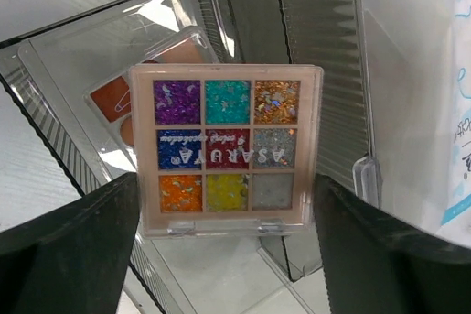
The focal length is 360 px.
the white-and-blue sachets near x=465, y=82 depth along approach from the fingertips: 3.0 centimeters
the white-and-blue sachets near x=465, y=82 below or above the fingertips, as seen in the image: Above
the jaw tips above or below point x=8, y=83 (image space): Below
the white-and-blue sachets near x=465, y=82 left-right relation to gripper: Right
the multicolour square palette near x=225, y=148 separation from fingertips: 2.2 centimeters
